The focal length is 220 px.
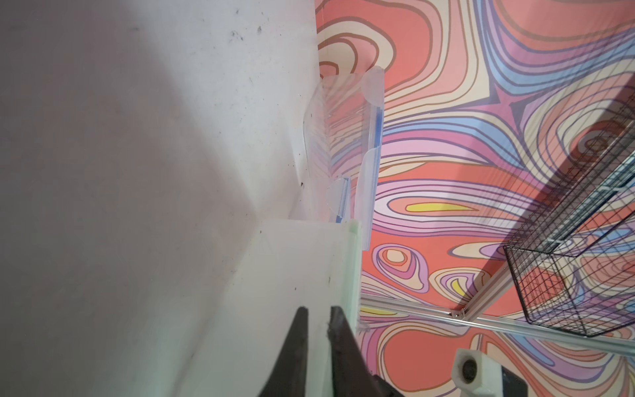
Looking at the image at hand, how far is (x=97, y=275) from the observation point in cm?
6.4

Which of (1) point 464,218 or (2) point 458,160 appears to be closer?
(2) point 458,160

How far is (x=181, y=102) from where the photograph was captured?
3.45 inches

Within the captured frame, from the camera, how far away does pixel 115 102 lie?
2.58 inches

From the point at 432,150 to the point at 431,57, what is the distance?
0.490ft

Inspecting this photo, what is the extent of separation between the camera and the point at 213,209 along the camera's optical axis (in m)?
0.11

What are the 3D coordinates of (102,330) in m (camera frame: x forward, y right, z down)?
(0.066, -0.065, 0.038)

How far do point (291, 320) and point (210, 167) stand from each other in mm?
83

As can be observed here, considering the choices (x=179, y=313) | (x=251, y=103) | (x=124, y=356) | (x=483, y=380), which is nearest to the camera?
(x=124, y=356)

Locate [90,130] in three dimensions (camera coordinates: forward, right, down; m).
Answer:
(0.060, -0.062, -0.016)

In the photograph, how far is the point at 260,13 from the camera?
0.14 meters

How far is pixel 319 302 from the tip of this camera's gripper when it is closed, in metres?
0.02

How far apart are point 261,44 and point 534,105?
40.8 cm

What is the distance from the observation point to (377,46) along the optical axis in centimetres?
31.3

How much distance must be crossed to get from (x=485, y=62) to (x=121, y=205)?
41.6 cm

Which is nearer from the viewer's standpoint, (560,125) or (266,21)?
(266,21)

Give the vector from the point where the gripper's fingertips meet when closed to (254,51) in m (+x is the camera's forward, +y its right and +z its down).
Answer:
(0.043, -0.040, -0.134)

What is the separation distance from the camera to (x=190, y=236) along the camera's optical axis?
98 millimetres

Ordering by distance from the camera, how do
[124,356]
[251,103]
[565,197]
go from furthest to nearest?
1. [565,197]
2. [251,103]
3. [124,356]

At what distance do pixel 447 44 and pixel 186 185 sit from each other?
1.186 ft

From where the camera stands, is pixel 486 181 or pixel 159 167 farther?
pixel 486 181

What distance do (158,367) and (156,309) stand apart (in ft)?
0.07

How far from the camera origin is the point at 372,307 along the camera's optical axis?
818 mm

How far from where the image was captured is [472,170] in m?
0.42

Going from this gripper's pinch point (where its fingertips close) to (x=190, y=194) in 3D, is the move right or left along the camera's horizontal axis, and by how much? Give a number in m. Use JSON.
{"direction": "left", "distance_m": 0.056}

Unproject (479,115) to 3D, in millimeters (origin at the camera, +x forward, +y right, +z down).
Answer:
(355, 257, -120)

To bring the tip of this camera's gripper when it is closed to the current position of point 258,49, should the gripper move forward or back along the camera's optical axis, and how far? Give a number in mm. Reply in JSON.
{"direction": "forward", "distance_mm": 47}
